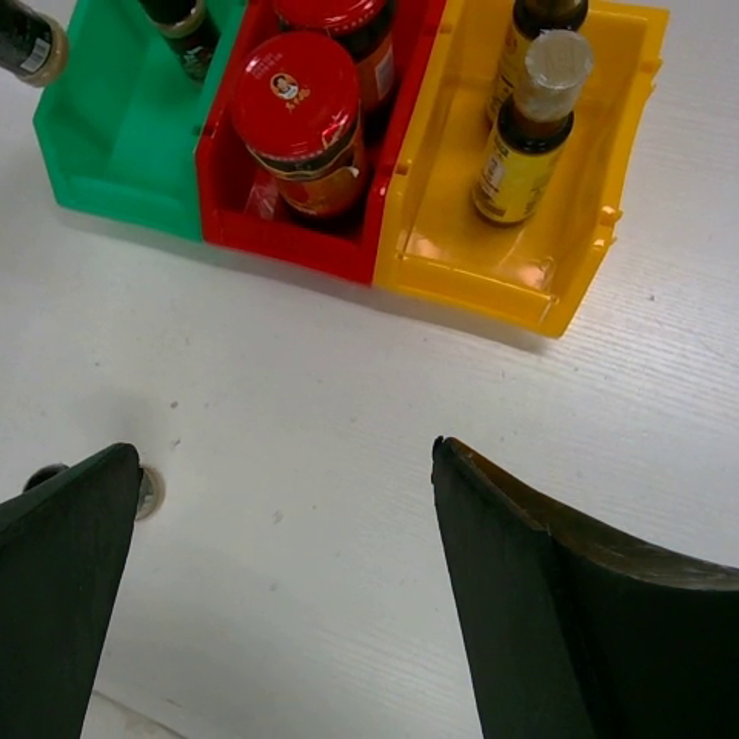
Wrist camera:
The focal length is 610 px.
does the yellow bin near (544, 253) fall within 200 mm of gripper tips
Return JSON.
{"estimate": false}
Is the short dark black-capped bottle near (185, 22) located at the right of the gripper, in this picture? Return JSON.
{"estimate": false}
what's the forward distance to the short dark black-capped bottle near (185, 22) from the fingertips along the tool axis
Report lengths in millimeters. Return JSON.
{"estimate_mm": 337}
